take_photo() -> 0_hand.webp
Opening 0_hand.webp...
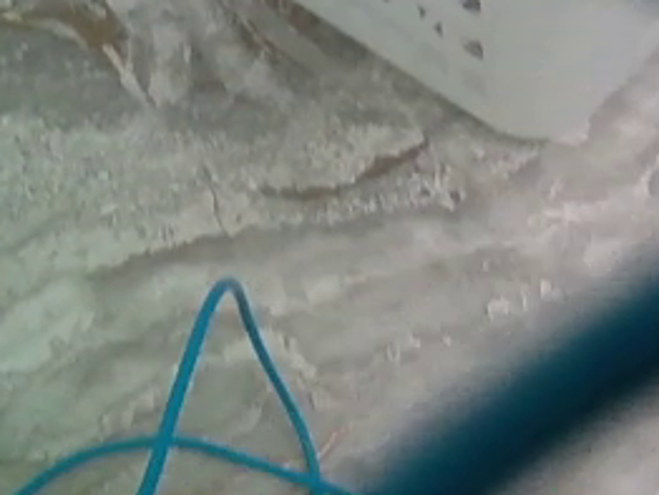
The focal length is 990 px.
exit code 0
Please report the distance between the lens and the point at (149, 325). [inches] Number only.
8.1
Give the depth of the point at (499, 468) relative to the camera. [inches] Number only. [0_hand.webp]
7.3
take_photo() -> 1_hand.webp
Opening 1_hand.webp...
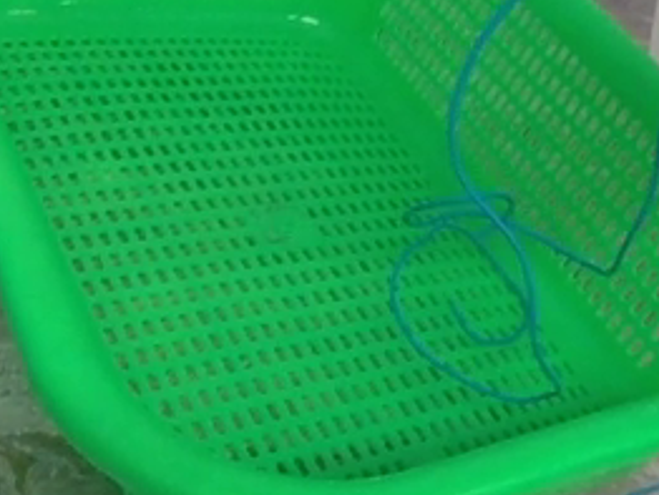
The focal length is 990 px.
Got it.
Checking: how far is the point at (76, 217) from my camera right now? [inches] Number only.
15.4
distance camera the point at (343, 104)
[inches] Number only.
19.4
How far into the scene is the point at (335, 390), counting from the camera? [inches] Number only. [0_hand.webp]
7.7
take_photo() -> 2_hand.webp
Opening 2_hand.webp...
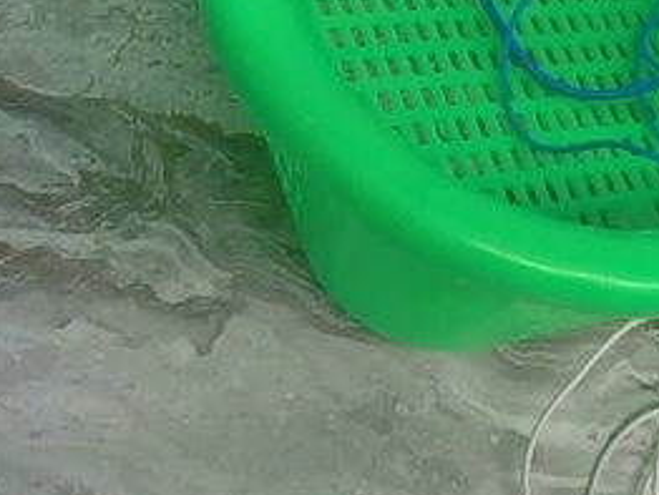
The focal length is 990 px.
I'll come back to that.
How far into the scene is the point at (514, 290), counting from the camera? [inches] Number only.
5.9
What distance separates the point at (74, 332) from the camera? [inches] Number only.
9.1
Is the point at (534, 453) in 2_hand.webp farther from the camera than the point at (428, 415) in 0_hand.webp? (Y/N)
Y
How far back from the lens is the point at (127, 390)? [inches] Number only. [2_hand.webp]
8.9
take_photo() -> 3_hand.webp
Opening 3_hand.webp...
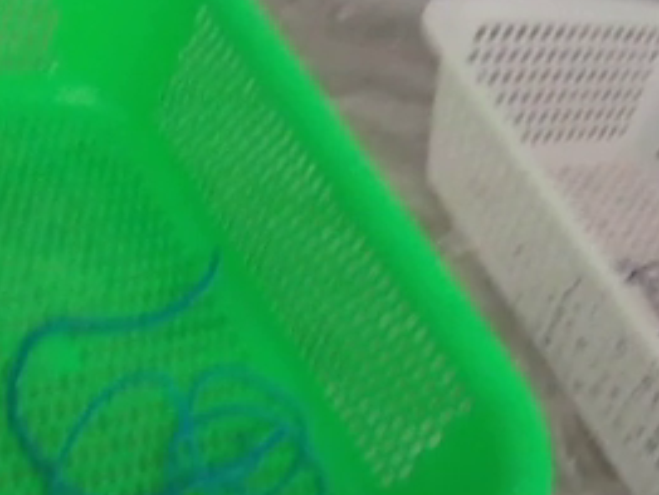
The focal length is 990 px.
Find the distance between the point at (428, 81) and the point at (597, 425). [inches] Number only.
11.1
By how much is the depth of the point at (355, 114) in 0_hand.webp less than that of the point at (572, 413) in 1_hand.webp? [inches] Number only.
5.1
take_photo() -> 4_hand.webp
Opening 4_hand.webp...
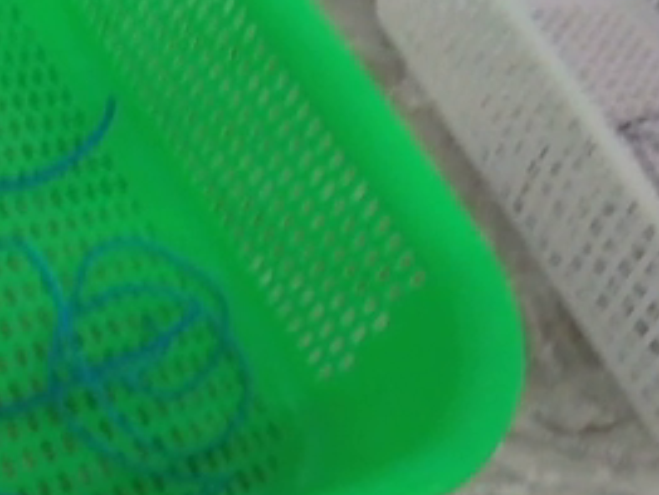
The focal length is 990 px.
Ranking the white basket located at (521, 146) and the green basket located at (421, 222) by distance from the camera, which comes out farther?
white basket
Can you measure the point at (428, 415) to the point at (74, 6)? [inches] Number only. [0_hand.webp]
5.4
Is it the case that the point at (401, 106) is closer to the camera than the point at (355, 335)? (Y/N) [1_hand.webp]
N
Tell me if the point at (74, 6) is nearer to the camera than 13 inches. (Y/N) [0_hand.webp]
Y
